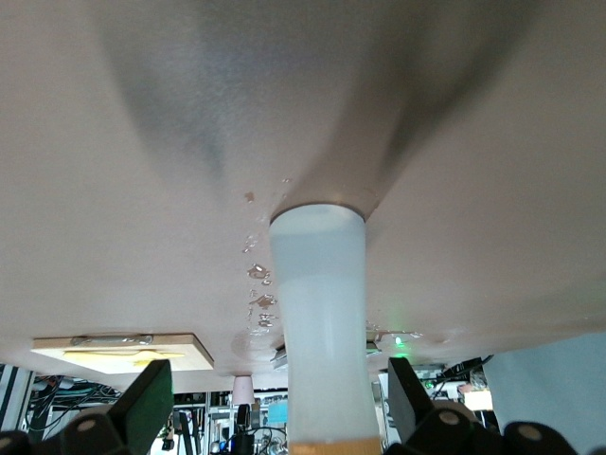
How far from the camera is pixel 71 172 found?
0.20m

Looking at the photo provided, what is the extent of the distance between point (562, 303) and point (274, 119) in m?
0.58

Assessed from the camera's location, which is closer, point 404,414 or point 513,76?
point 404,414

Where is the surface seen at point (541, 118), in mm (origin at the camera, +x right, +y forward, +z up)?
(120, 184, 56)

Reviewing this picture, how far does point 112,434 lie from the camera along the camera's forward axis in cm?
9.9

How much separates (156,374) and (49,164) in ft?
0.44

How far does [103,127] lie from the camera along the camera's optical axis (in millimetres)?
173

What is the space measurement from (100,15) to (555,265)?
44.8cm

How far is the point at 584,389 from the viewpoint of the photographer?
4.726 ft

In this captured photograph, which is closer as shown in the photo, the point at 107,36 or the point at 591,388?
the point at 107,36

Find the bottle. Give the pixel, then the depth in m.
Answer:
[320,322], 0.216 m

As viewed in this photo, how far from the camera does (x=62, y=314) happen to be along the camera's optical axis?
1.472 feet

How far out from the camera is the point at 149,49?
0.454 feet

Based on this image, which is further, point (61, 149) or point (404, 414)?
point (61, 149)

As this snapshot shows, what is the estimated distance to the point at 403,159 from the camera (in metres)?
0.21

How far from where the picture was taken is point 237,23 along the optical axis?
0.13m

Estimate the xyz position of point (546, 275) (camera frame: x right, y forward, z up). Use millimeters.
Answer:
(281, 422, -54)

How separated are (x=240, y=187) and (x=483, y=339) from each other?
0.81 metres
